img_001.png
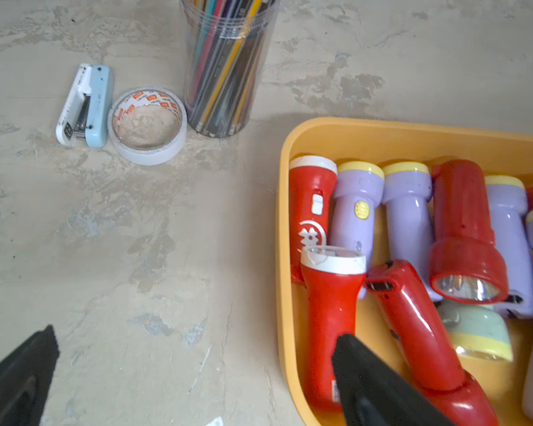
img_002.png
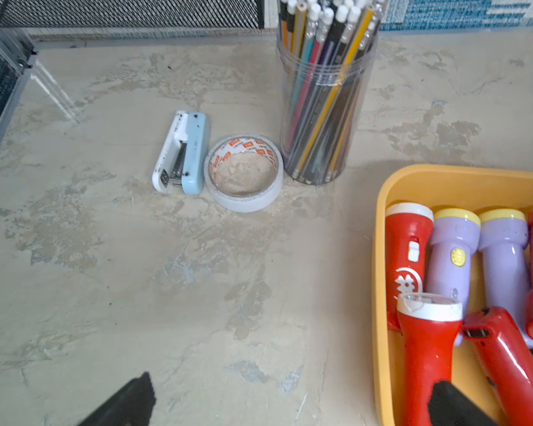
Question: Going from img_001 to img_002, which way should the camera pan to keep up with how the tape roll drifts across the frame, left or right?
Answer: right

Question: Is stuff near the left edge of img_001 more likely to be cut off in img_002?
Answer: no

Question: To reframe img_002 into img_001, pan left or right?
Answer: right

